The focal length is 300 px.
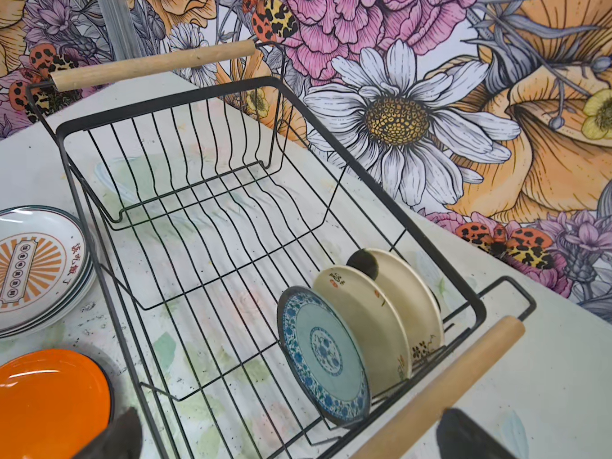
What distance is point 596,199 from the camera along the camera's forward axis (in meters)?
0.439

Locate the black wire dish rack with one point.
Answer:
(388, 204)

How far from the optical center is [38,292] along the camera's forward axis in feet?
1.181

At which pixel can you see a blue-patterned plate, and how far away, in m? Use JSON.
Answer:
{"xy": [323, 354], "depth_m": 0.336}

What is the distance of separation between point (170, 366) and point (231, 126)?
1.510ft

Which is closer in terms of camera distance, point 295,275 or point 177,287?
point 177,287

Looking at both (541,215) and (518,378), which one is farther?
(541,215)

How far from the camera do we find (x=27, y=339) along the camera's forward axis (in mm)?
353

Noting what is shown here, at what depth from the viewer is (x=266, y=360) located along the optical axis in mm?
385

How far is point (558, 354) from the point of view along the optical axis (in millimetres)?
463

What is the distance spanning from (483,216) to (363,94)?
280 millimetres

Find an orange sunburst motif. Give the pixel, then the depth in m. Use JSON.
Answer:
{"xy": [7, 271], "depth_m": 0.367}

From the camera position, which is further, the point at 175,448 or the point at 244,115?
the point at 244,115

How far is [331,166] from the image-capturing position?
0.627 m

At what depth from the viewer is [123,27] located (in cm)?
68.9

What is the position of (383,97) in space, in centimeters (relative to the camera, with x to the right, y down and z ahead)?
(12.1, -19.2, 50.3)

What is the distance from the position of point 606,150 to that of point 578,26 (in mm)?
144

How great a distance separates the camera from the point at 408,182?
57.3 cm

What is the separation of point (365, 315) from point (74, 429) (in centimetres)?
33.9

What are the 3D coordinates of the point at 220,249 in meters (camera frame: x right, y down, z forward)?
(-0.136, 0.031, 0.469)
